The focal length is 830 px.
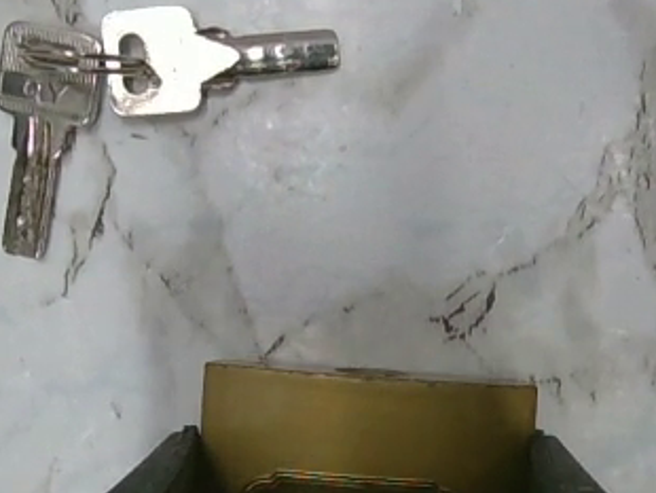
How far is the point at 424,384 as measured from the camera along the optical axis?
0.448 feet

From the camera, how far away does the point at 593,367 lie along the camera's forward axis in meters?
0.148

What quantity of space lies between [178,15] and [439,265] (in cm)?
6.4

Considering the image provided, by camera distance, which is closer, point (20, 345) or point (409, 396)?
point (409, 396)

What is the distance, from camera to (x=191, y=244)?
15.5 centimetres

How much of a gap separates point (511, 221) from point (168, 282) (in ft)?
0.208

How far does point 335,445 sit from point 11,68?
0.088 m

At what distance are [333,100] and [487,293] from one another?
1.75 inches

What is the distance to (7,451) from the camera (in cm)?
15.5

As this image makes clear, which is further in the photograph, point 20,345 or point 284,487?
point 20,345

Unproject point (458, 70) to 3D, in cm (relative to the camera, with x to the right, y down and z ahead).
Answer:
(2.4, -3.1, 15.2)

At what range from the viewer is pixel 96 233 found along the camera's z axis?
156 mm

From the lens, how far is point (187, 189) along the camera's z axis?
0.155m

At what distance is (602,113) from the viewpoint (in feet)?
0.492

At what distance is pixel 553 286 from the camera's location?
5.87 inches

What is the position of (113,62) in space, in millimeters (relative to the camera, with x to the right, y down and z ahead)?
(-38, -32, 156)

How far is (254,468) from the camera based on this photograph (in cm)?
13.7

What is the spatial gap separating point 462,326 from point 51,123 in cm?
8.2

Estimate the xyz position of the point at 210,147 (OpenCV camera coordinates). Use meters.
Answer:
(-0.021, -0.017, 0.155)
